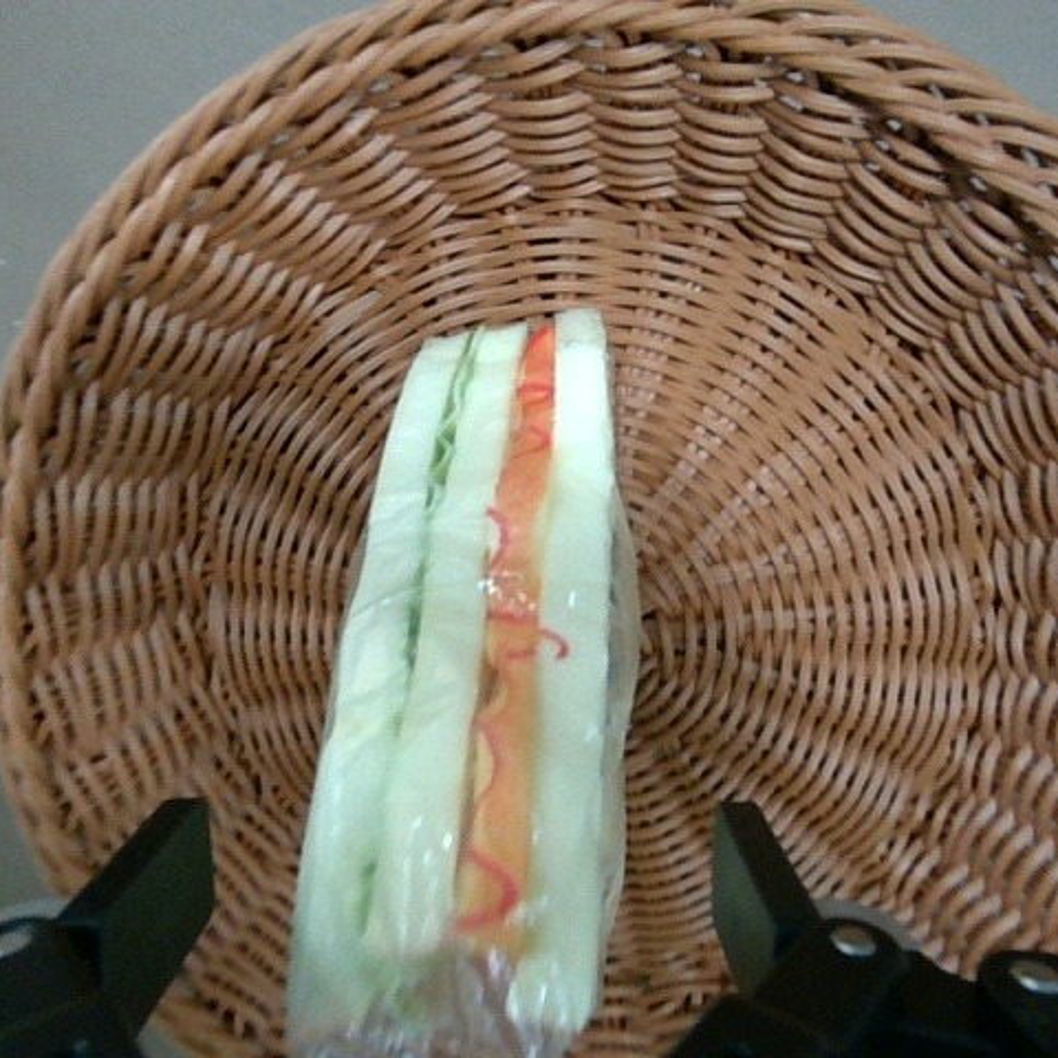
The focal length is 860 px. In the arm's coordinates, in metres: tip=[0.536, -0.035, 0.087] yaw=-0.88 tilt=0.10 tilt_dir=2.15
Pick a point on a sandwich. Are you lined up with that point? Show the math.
Sandwich: at (483, 706)
Spot straight below the gripper: (469, 814)
Error right in the picture ≈ 0.005 m
Error up in the picture ≈ 0.025 m
Picture right, in the arm's axes = (cos(yaw), sin(yaw)) = (cos(-0.88), sin(-0.88)) = (0.637, -0.771)
Picture up, in the arm's axes = (-sin(yaw), cos(yaw)) = (0.771, 0.637)
Move = error right · picture right + error up · picture up = 0.005 · (0.637, -0.771) + 0.025 · (0.771, 0.637) = (0.022, 0.012) m
Goal = tip + move = (0.536, -0.035) + (0.022, 0.012) = (0.558, -0.023) m
Distance to move = √(0.022² + 0.012²) = 0.025 m
Lined up (within 0.02 m)? 0.025 ≥ 0.02, so no
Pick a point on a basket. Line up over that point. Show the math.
Basket: at (880, 441)
Spot straight below the gripper: (469, 814)
Error right in the picture ≈ 0.094 m
Error up in the picture ≈ 0.067 m
Picture right, in the arm's axes = (cos(yaw), sin(yaw)) = (cos(-0.88), sin(-0.88)) = (0.637, -0.771)
Picture up, in the arm's axes = (-sin(yaw), cos(yaw)) = (0.771, 0.637)
Move = error right · picture right + error up · picture up = 0.094 · (0.637, -0.771) + 0.067 · (0.771, 0.637) = (0.112, -0.030) m
Goal = tip + move = (0.536, -0.035) + (0.112, -0.030) = (0.648, -0.065) m
Distance to move = √(0.112² + (-0.030)²) = 0.116 m
Already lined up (within 0.02 m)? 0.116 ≥ 0.02, so no
